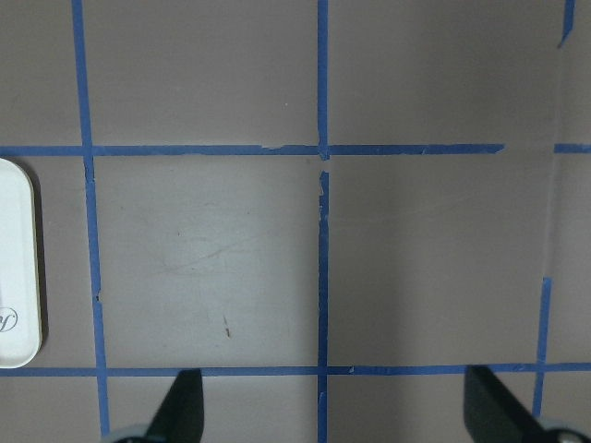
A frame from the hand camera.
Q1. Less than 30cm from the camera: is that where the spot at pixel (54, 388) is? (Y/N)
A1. N

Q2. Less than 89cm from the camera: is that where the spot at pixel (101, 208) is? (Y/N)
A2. Y

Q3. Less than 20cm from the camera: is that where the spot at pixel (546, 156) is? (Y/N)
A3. N

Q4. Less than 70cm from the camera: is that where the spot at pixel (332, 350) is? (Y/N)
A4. Y

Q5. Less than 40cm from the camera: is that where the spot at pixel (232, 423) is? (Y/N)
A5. N

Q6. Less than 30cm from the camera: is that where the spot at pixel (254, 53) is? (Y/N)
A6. N

